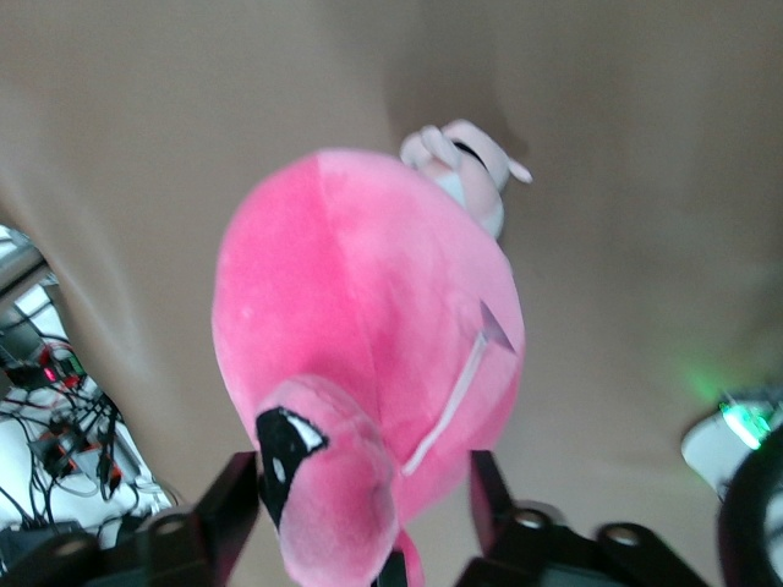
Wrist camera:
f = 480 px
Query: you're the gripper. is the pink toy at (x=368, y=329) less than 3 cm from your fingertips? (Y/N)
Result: N
